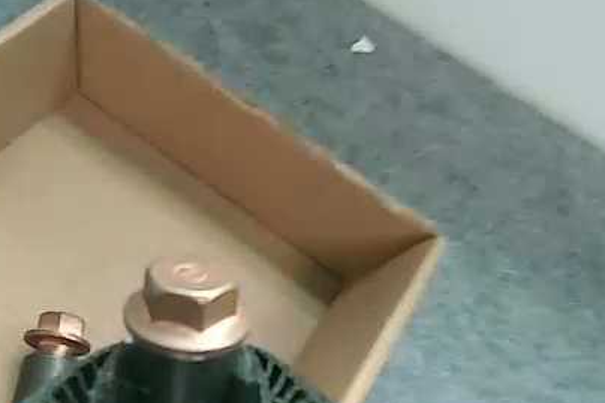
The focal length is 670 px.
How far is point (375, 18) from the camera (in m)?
0.338
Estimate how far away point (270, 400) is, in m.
0.105
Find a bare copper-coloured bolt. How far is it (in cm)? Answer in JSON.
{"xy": [186, 313], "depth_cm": 10.3}
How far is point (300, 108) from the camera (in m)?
0.297
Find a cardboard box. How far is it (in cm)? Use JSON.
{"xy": [69, 156], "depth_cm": 25.6}
